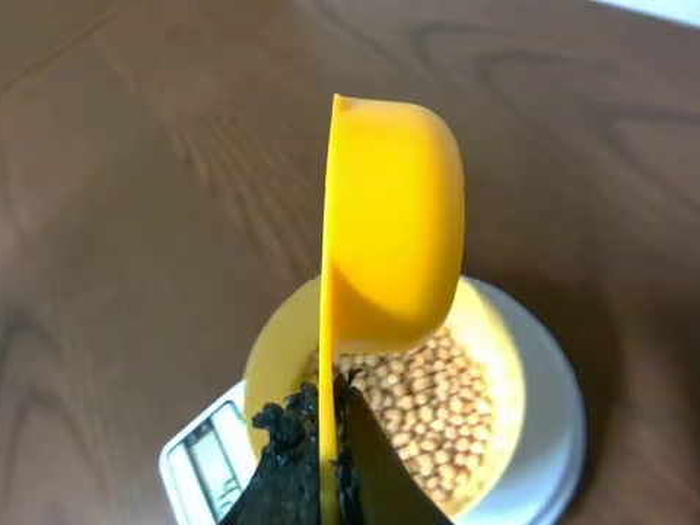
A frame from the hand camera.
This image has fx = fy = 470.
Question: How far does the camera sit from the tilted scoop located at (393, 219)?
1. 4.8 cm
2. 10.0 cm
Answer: 2

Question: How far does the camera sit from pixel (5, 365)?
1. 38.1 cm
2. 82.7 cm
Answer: 1

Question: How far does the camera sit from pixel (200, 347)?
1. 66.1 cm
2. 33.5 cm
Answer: 2

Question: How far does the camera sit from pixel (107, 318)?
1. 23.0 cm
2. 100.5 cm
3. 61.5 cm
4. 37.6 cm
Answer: 4

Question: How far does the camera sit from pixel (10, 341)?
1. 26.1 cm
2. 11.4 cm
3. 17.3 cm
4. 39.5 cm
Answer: 4

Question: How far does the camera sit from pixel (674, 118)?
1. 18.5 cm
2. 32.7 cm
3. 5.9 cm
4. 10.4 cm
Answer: 2

